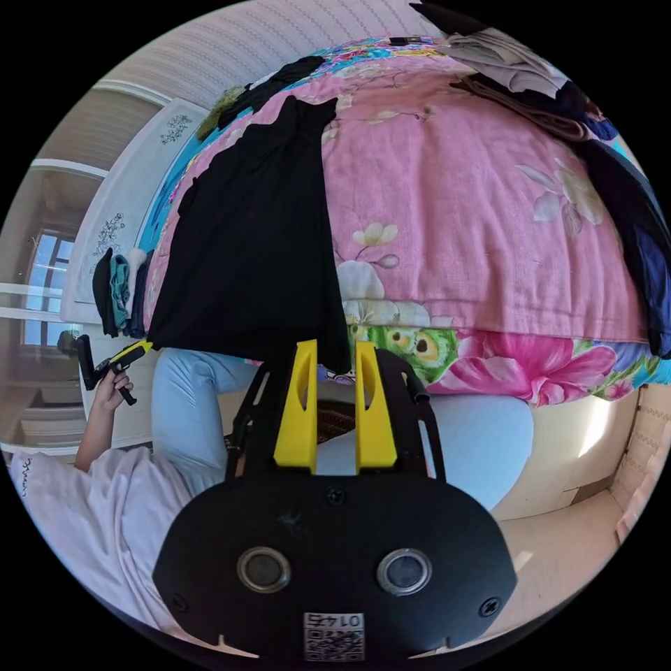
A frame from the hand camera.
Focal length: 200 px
<question>Which of these is closer to the viewer: point (412, 180) or point (338, 164)?
1: point (412, 180) 2: point (338, 164)</question>
<answer>1</answer>
<question>Depth estimate for point (380, 412), please.
1: 3.4 cm 2: 7.4 cm 3: 16.1 cm</question>
<answer>2</answer>
<question>Give the depth of point (478, 247) relative to the camera.
1: 21.6 cm 2: 12.2 cm</question>
<answer>2</answer>
<question>Measure how far point (474, 368) and point (412, 180) are from each other.
1: 18.9 cm 2: 8.9 cm 3: 13.0 cm 4: 27.4 cm</question>
<answer>1</answer>
<question>How far is point (474, 368) from me, looking through this camera?
1: 1.6 cm 2: 14.6 cm 3: 3.3 cm 4: 7.0 cm</question>
<answer>2</answer>
<question>Depth of point (275, 446) from the viewer?
1: 2.9 cm 2: 6.2 cm</question>
<answer>2</answer>
<question>Measure how far point (478, 247) and point (341, 254) are from each other.
1: 2.7 cm 2: 26.1 cm 3: 12.3 cm 4: 5.8 cm</question>
<answer>3</answer>
